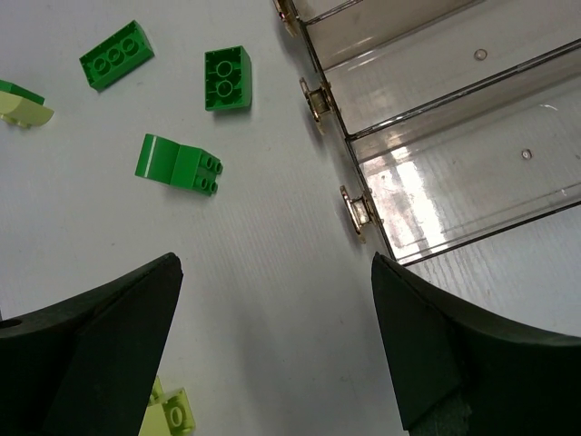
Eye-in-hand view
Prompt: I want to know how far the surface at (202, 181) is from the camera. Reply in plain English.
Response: Its depth is about 0.27 meters.

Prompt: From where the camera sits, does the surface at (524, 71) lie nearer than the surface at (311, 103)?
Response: Yep

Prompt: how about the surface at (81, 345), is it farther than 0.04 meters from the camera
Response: Yep

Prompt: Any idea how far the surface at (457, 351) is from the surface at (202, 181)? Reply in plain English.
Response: Looks like 0.23 meters.

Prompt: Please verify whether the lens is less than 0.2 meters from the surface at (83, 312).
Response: Yep

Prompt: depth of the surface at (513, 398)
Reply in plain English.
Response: I'd estimate 0.06 meters.

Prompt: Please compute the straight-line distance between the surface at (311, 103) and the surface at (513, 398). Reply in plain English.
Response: I'd say 0.20 meters.

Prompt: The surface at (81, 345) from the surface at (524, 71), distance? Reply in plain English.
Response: It comes to 0.23 meters.

